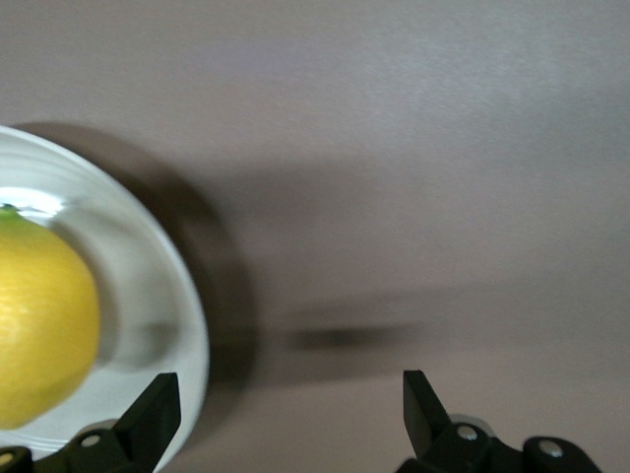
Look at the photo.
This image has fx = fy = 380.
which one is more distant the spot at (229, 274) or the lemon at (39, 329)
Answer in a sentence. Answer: Comparing how far the spot at (229, 274) and the lemon at (39, 329) are from the camera, the farther is the spot at (229, 274).
